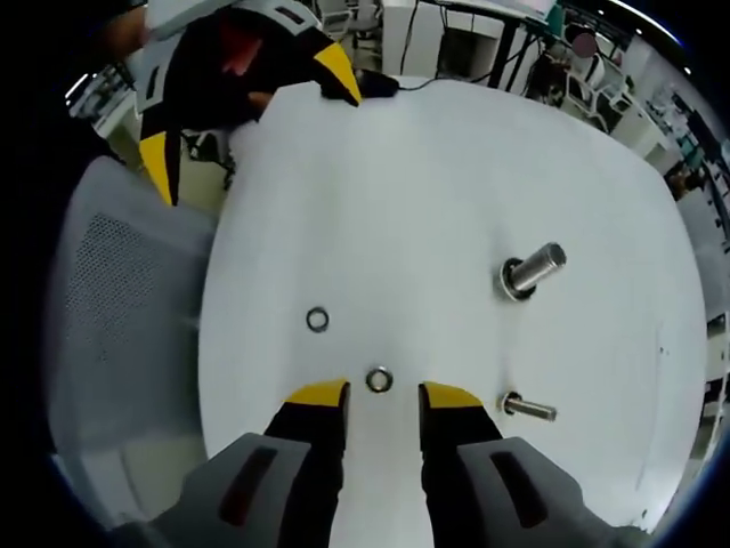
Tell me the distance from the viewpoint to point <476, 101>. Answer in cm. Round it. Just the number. 27
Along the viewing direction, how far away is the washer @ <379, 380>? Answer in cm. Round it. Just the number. 16
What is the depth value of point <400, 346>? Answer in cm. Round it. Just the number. 17
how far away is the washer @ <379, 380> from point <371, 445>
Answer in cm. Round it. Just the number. 5
